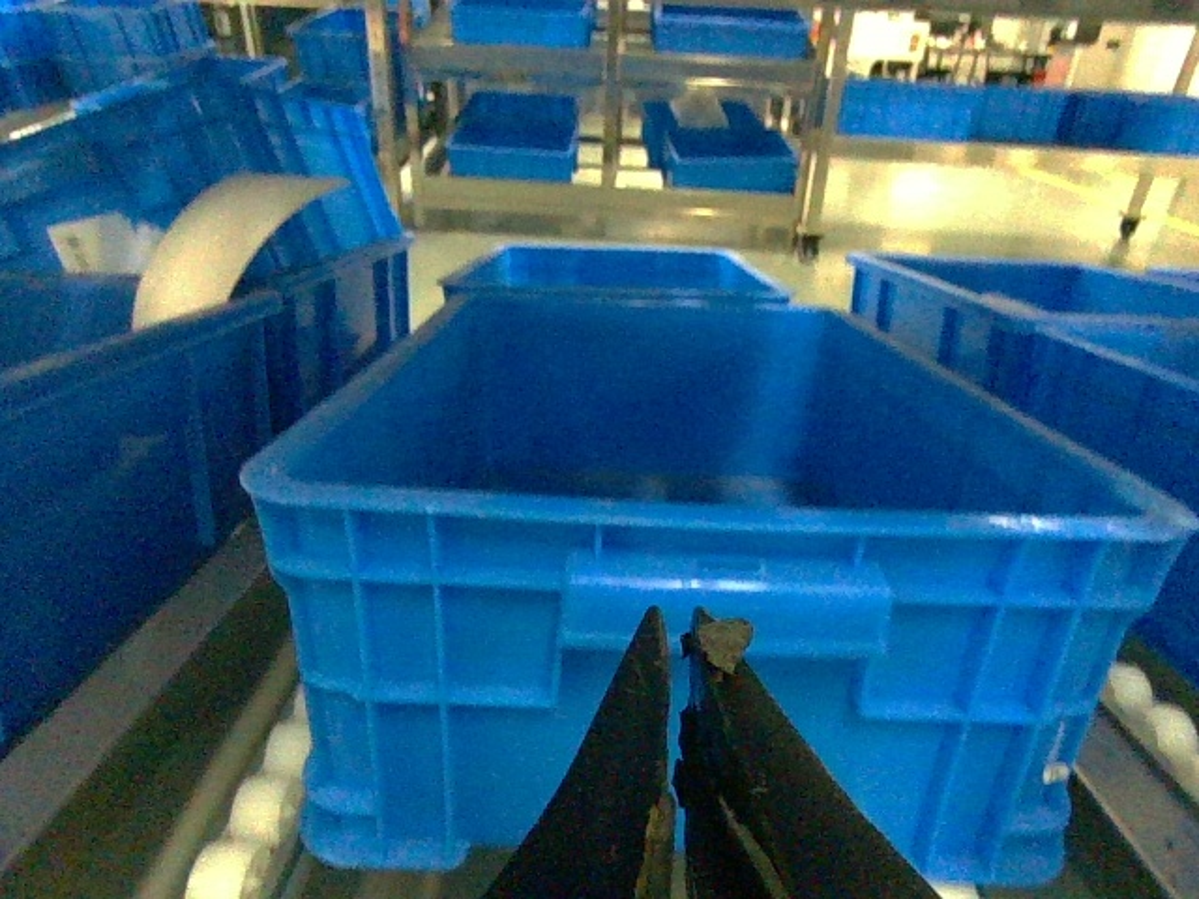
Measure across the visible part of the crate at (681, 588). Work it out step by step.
True size ≈ 29.1 cm
Endpoints: (277, 579), (1153, 600)
Size in pixels = √((1153 − 277)² + (600 − 579)²) = 876 px
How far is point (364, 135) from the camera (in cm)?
91.8
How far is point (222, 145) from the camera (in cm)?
61.5
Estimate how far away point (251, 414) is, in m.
0.575
